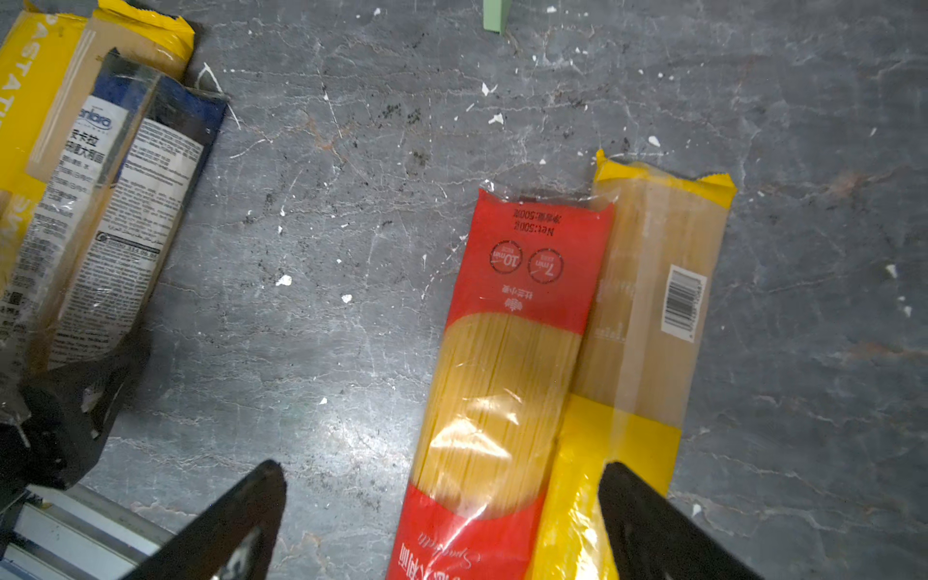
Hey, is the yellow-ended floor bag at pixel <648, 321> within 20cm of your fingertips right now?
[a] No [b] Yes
[b]
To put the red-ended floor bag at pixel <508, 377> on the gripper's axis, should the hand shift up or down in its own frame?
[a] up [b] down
[b]
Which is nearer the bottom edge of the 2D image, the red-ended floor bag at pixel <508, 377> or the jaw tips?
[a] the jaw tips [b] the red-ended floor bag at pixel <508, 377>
[a]
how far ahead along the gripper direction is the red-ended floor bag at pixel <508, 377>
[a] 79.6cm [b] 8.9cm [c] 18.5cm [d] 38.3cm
[b]
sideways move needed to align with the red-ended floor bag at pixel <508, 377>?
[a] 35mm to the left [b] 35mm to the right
[b]
